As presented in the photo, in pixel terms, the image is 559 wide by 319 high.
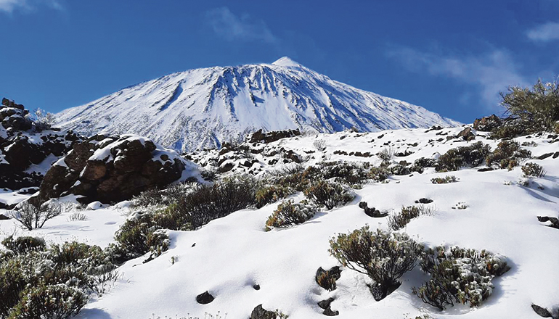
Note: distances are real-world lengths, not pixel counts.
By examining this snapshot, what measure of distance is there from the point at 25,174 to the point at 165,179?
14.9 metres

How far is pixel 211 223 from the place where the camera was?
6281 mm

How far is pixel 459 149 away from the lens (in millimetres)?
12000

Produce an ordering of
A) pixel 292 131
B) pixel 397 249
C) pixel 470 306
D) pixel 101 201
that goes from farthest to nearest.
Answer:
pixel 292 131
pixel 101 201
pixel 397 249
pixel 470 306

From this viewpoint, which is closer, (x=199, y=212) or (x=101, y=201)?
(x=199, y=212)

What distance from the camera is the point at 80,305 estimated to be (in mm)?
3201

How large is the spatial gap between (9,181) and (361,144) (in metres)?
27.3

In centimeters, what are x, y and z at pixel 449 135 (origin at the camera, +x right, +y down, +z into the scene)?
(1127, -156, 1861)

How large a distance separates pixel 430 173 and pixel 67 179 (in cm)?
1826

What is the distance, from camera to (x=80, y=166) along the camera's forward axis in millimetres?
16141

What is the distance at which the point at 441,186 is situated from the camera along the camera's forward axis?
6273 mm

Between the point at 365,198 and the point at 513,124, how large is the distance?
43.4 feet

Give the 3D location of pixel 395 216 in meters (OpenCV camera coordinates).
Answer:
(1.99, 0.98, 4.84)

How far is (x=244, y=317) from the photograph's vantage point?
3307 millimetres

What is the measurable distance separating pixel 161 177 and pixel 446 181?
13.5 meters

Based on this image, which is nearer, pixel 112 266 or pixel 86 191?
pixel 112 266

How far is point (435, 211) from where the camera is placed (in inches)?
197

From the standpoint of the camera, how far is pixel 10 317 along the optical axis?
2.93 metres

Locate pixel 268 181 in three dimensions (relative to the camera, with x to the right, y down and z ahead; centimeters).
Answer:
(-46, 90, 1145)

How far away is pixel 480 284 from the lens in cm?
304

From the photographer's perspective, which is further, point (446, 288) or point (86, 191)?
point (86, 191)

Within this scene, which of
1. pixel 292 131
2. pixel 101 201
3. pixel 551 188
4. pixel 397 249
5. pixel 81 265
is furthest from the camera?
pixel 292 131

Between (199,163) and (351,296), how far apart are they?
2594 cm
